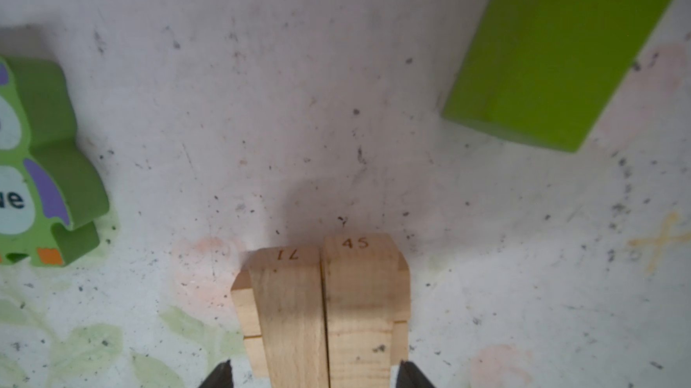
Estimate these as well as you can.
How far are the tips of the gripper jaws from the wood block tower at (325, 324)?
~18 millimetres.

